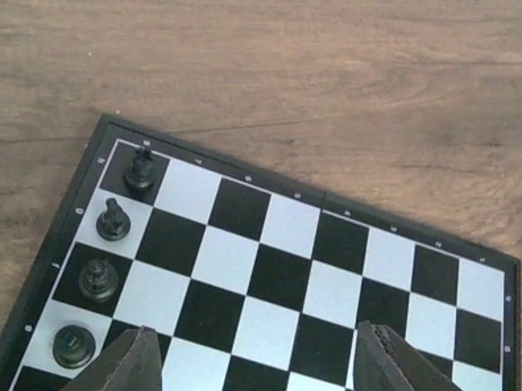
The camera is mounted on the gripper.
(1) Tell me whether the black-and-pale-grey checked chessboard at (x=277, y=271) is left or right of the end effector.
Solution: right
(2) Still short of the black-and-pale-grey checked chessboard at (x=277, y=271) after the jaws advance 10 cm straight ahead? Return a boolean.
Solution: true
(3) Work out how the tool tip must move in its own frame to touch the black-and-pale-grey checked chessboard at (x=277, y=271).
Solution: right: 1.1 cm, down: 10.3 cm and forward: 16.9 cm
